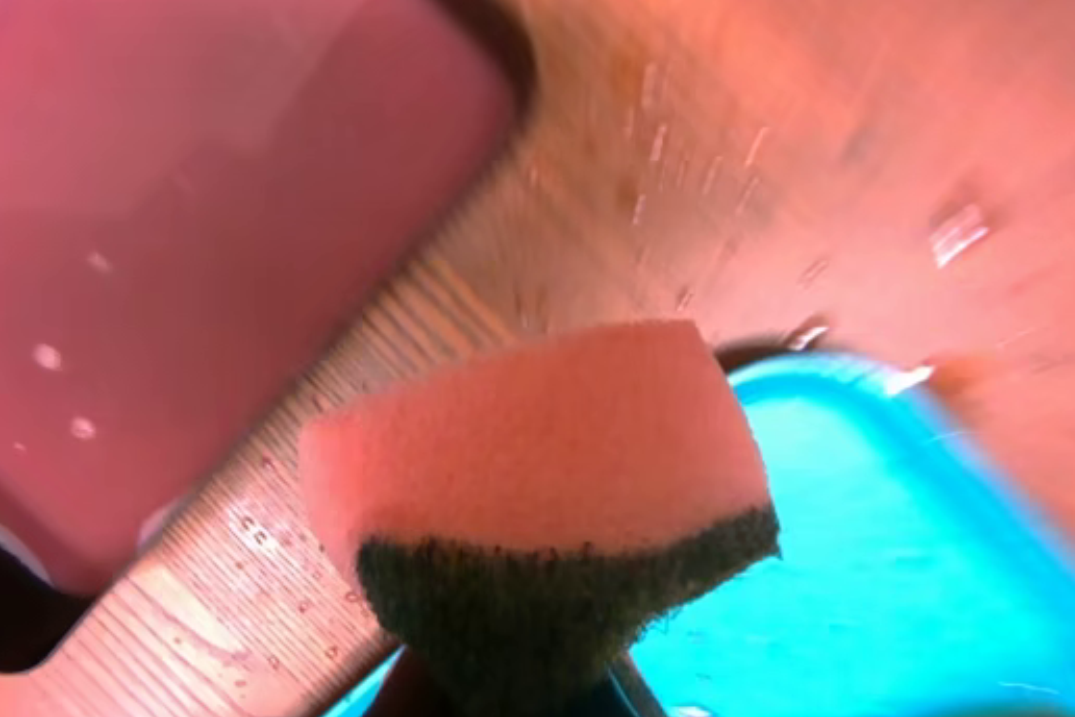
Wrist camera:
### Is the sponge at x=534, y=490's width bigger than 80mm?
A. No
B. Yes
A

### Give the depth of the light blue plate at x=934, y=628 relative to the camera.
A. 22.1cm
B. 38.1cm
A

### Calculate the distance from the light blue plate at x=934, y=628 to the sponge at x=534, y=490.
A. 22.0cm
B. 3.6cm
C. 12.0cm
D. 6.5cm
A

